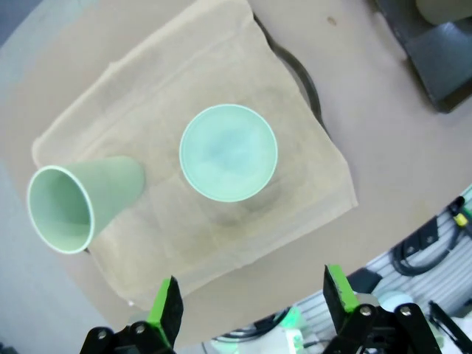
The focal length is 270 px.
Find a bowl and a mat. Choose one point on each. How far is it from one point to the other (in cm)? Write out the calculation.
Bowl: at (228, 152), depth ≈ 33.8 cm
Mat: at (177, 81), depth ≈ 33.7 cm
Gap in the image plane ≈ 11.9 cm
Depth gap = 33.8 − 33.7 = 0.1 cm
Total distance = √(gap in the image plane² + depth gap²) = √(11.9² + 0.1²) = 11.9 cm
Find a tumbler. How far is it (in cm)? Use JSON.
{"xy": [77, 203], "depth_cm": 29.7}
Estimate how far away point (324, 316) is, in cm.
58.1
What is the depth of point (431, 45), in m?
0.306
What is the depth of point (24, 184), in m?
0.386
